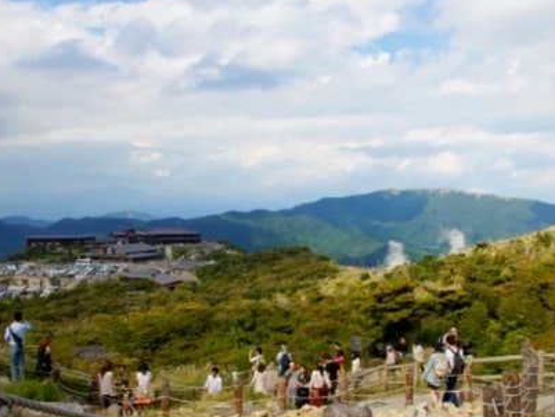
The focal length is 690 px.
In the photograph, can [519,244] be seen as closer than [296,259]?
Yes

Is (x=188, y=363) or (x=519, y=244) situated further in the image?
(x=519, y=244)

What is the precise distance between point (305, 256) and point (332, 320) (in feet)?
134

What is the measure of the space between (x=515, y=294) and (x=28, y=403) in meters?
18.1

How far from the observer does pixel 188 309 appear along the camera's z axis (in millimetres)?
29214

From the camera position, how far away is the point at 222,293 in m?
47.0

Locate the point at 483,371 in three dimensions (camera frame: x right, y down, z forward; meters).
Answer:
(4.48, 3.56, 14.59)

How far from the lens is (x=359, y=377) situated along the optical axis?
1320 cm

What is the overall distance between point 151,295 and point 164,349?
20587 mm

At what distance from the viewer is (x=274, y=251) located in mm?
68234

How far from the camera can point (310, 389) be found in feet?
41.4

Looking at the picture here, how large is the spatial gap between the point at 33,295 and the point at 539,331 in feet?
140

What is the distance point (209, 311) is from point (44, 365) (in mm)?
16842

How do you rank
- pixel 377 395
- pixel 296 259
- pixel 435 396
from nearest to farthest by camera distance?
pixel 435 396, pixel 377 395, pixel 296 259

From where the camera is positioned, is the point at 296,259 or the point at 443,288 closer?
the point at 443,288

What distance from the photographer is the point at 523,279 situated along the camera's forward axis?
19.2 m

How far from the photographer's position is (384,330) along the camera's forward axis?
20749mm

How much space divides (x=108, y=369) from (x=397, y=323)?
10.9 metres

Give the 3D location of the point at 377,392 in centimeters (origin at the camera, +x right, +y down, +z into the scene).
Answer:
(212, 393, 1446)

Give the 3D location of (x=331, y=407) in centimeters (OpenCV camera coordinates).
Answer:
(21, 76, 260)

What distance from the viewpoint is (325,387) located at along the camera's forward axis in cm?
1242

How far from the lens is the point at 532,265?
2264 cm

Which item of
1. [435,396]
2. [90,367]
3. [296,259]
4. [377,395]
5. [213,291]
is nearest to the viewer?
[435,396]
